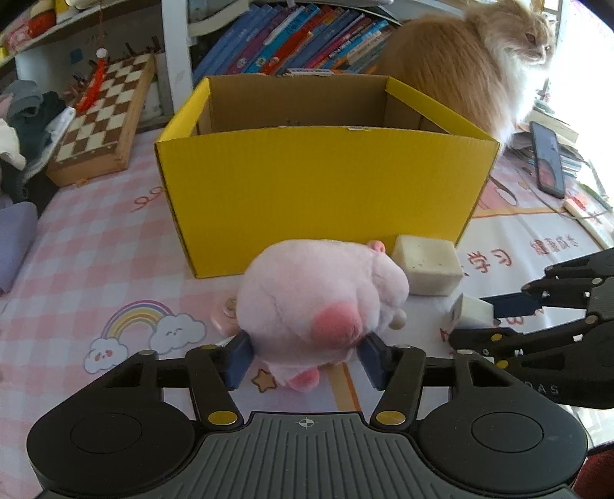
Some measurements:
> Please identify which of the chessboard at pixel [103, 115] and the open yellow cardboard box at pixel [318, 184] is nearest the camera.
The open yellow cardboard box.
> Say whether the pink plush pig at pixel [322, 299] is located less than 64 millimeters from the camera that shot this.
No.
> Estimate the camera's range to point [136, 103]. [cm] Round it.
35 centimeters.
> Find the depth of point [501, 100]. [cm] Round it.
30 centimeters.
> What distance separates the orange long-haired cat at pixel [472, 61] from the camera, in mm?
277 millimeters.
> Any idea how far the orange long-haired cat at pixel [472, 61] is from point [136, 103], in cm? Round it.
52 centimeters.
